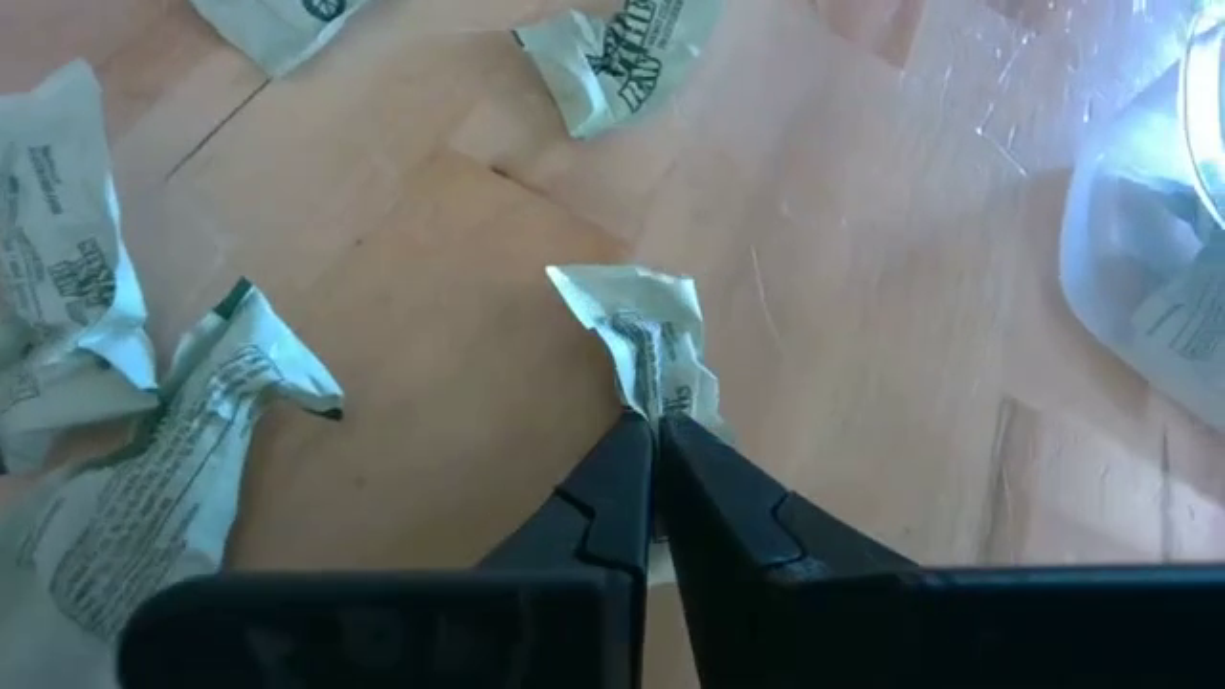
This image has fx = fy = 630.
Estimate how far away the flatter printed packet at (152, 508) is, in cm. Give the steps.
Real span ≈ 2.1 cm
Edges: (97, 460), (218, 565)
Span in pixels = √((218 - 97)² + (565 - 460)²) = 160 px
Distance = focal length × real span / span in pixels = 630 × 2.1 / 160 = 8.3 cm
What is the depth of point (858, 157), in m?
0.152
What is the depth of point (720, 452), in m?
0.089
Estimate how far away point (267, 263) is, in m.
0.106
